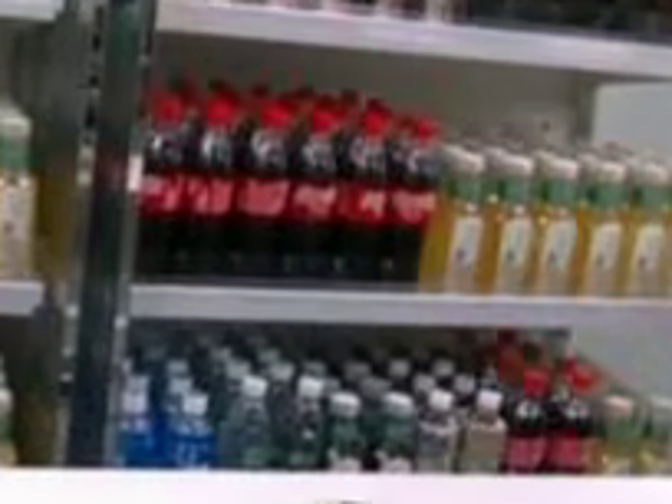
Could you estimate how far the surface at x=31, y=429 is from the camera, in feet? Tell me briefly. 4.4ft.
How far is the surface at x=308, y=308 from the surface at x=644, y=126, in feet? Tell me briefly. roughly 2.5ft
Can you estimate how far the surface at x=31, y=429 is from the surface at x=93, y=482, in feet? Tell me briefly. 2.5ft
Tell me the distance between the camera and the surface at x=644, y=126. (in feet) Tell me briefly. About 6.3ft from the camera.
